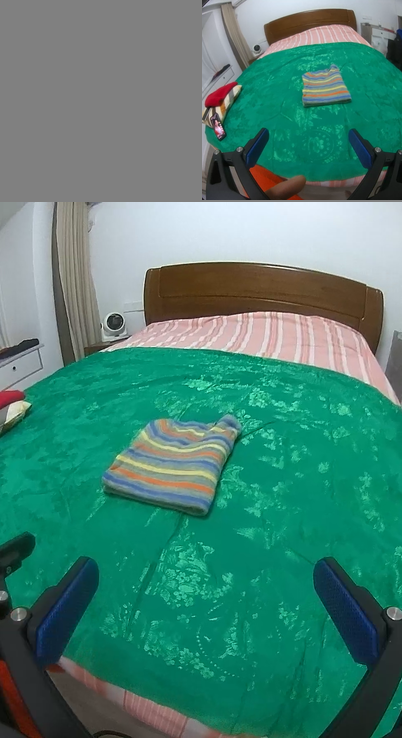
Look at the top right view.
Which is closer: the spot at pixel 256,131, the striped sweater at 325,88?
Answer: The closer one is the spot at pixel 256,131.
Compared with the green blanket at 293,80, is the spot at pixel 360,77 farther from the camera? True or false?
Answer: false
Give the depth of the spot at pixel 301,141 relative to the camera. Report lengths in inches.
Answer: 10.4 in or so.
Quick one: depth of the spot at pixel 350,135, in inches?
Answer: About 3.6 in from the camera.
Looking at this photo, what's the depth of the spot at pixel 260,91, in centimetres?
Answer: I'd estimate 50.7 cm.
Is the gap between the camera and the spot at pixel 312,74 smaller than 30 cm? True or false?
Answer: false
